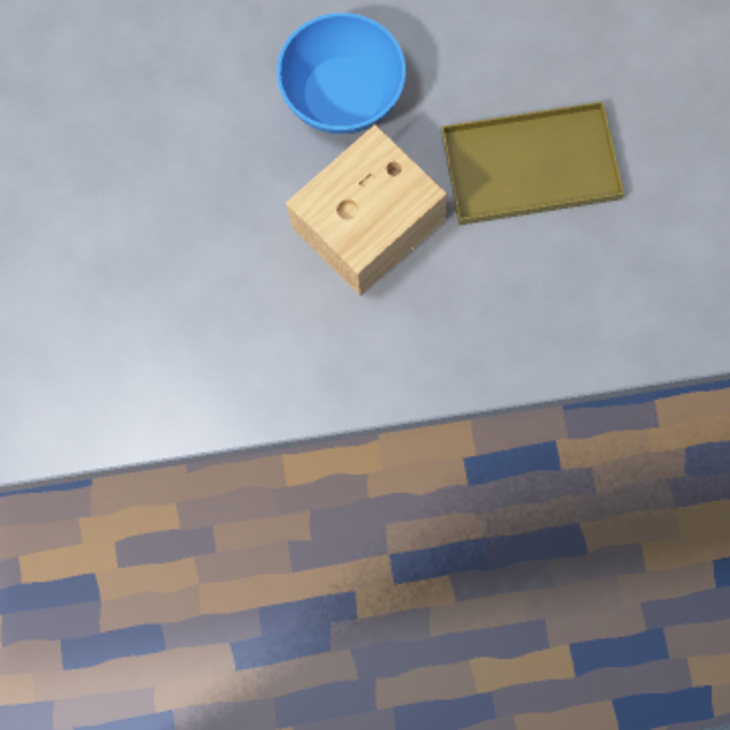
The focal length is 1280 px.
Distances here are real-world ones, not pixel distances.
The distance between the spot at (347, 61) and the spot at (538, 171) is 20.3 centimeters.
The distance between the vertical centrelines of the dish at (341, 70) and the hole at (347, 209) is 13.8 centimeters.
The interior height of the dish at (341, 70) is 4.2 centimeters.
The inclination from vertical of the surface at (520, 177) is 90 deg.
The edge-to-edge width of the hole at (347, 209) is 1.9 centimeters.
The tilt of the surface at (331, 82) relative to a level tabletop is 0 deg.
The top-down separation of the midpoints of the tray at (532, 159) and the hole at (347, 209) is 17.4 centimeters.
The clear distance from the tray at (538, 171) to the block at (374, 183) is 1.1 centimeters.
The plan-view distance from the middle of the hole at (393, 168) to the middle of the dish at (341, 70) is 11.1 centimeters.
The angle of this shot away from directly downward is 15 deg.
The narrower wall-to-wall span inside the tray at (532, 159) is 8.8 centimeters.
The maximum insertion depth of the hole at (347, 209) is 1.0 centimeters.
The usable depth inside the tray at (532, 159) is 1.2 centimeters.
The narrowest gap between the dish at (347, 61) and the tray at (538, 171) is 4.6 centimeters.
